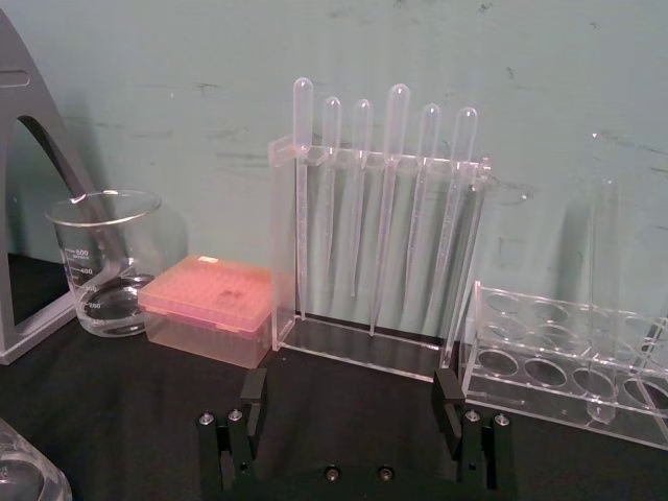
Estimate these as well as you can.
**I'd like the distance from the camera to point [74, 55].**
39.0 centimetres

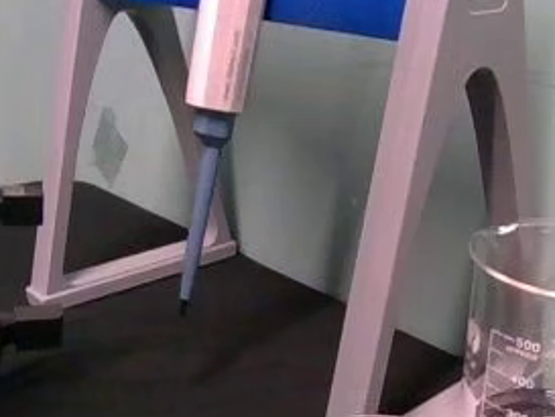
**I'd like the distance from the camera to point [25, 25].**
88.5 centimetres

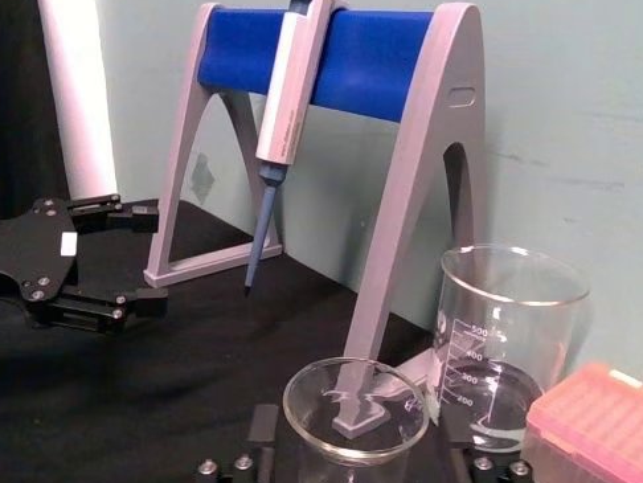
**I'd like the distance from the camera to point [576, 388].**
32.7 centimetres

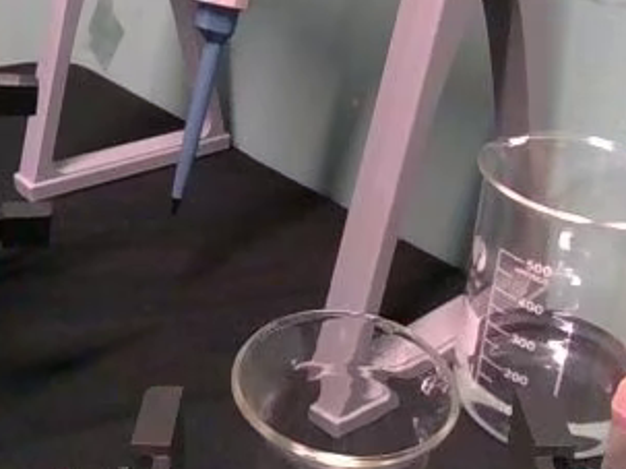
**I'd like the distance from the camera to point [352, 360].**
16.7 centimetres

